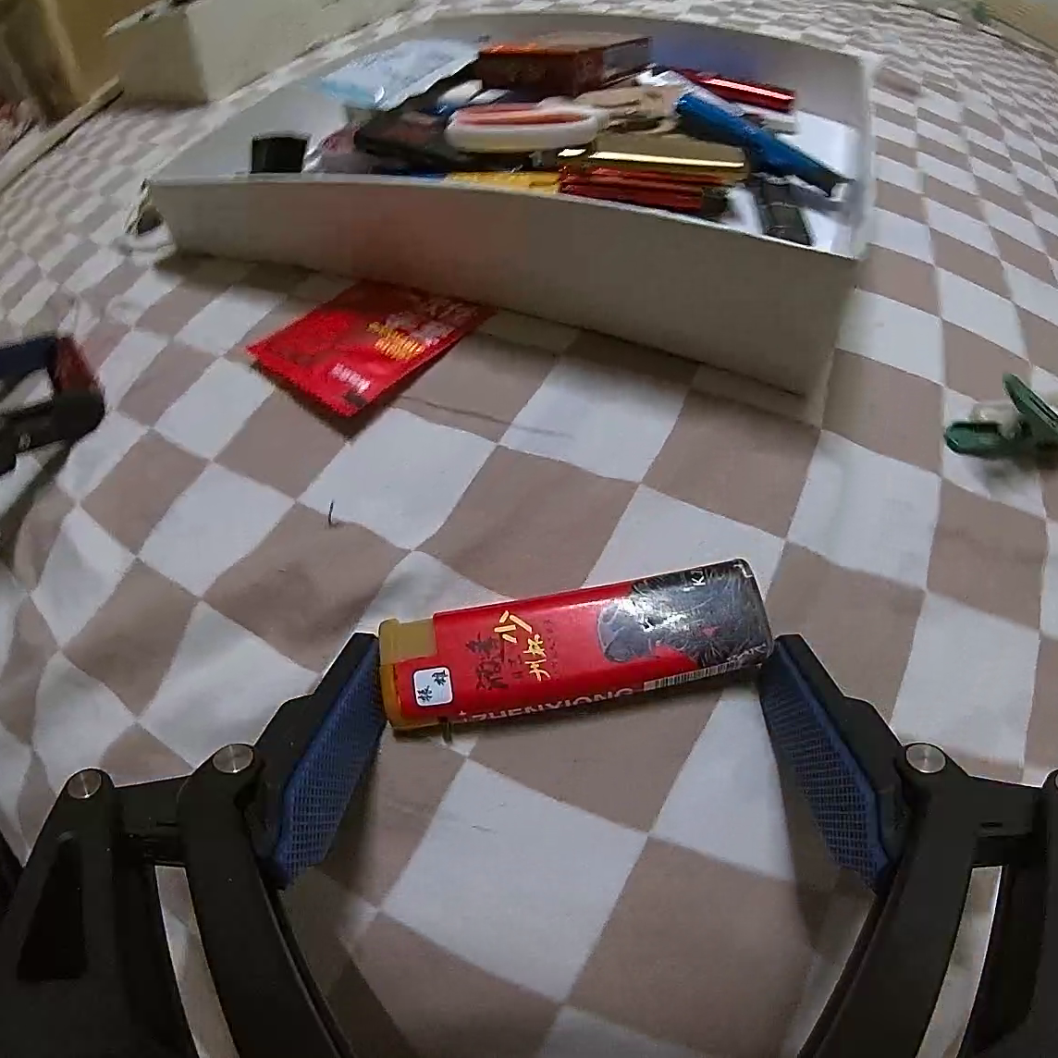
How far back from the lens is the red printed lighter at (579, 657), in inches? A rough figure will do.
4 inches.
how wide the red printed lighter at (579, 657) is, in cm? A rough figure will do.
2 centimetres.
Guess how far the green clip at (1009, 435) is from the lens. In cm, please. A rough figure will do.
14 centimetres.
